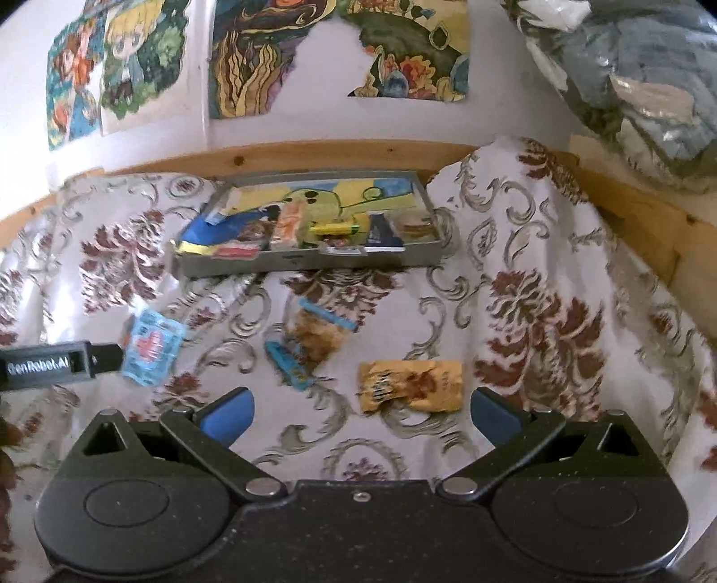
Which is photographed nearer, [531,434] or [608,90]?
[531,434]

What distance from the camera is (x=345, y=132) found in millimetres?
596

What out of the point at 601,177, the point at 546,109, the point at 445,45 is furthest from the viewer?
the point at 546,109

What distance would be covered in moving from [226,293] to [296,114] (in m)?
0.404

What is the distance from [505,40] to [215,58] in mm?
593

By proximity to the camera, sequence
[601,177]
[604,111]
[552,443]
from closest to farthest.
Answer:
[552,443], [604,111], [601,177]

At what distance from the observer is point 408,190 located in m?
0.565

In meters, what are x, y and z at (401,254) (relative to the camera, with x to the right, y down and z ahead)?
(0.047, -0.066, 0.402)

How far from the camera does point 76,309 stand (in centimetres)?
32.5

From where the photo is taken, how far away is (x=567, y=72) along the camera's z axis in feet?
1.103

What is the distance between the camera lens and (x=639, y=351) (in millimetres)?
197

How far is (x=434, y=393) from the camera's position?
300mm

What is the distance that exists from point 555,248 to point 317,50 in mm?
557

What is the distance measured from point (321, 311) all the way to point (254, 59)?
0.540 meters

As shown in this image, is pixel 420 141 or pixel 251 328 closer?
pixel 251 328

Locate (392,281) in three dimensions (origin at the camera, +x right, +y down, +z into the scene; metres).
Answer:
(0.036, -0.033, 0.394)

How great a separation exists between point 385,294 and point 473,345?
12.2 centimetres

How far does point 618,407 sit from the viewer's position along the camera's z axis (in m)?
0.190

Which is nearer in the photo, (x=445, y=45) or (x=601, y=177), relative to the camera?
(x=601, y=177)

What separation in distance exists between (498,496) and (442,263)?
395 mm

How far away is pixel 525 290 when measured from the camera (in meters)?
0.305

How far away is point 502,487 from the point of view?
2.08 inches

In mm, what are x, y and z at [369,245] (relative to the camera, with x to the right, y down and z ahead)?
(8, -73, 380)
